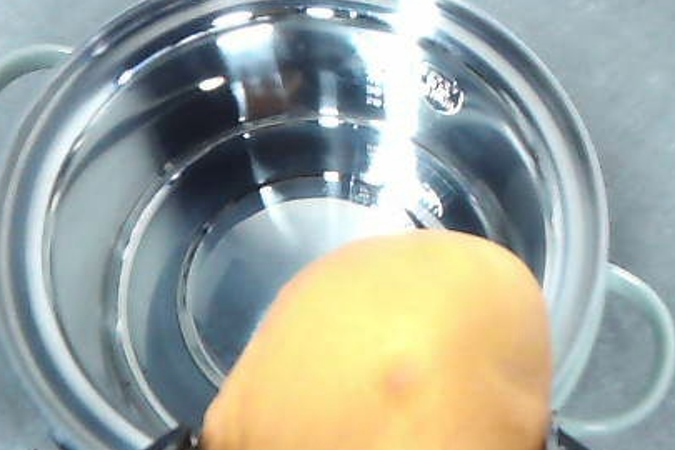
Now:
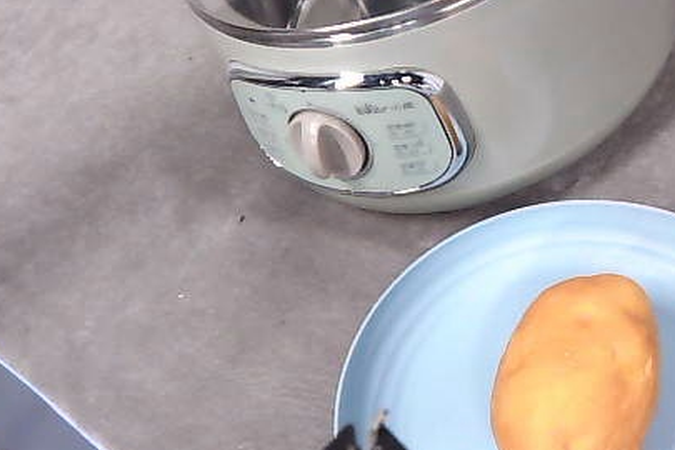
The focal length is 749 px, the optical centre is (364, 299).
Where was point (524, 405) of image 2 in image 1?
out of view
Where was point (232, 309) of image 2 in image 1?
out of view
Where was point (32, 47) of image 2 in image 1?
out of view
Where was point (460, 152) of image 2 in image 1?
out of view
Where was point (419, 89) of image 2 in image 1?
out of view
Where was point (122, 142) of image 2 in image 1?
out of view
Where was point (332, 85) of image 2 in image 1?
out of view
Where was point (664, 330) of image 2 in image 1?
out of view
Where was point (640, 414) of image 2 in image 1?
out of view
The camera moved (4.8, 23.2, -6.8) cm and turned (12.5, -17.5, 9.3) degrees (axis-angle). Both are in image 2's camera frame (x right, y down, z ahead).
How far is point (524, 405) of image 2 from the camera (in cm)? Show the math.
Match in image 1: out of view, so can't triangulate
Depth by eye ~ 28.6 cm
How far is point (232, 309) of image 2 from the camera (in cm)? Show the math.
Match in image 1: out of view, so can't triangulate
Depth by eye ~ 43.0 cm
